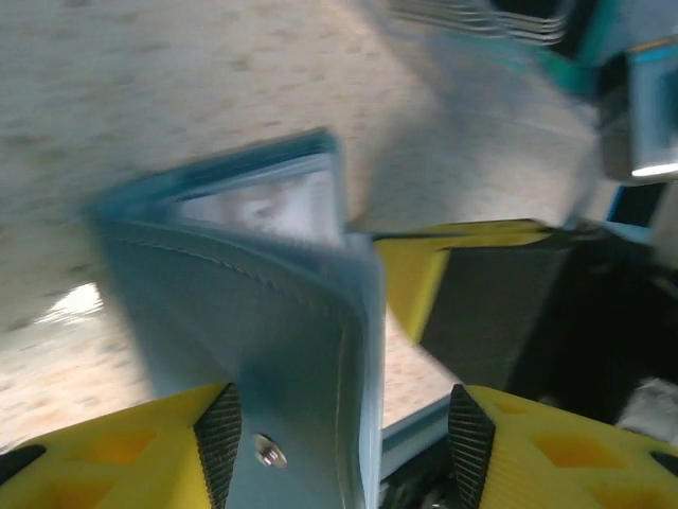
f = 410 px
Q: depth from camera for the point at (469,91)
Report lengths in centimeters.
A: around 19.9 cm
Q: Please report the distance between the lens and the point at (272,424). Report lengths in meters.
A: around 0.096 m
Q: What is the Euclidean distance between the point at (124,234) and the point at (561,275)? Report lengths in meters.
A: around 0.123 m
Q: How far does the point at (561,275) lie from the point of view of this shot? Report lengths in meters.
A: around 0.123 m
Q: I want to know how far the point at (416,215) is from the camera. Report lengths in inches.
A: around 8.0 in
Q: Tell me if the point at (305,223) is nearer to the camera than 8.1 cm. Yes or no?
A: no
